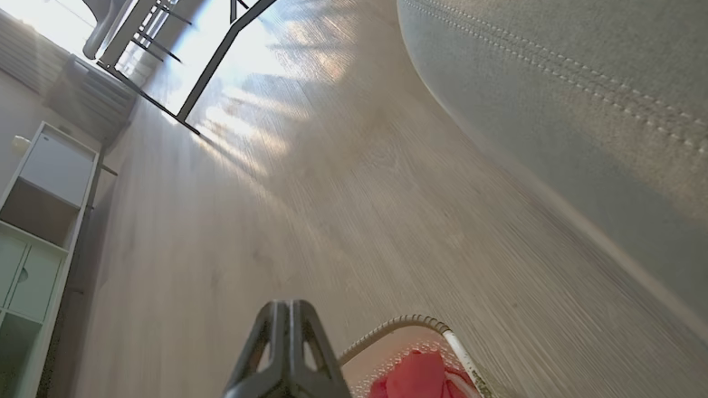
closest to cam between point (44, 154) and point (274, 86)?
point (274, 86)

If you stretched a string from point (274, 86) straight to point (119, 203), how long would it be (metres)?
1.34

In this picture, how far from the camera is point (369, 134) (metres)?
0.94

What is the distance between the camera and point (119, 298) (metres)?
1.56

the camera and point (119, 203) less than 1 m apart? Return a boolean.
false

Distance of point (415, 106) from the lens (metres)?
0.88

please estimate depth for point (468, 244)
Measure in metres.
0.64

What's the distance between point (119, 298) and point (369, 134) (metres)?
1.22

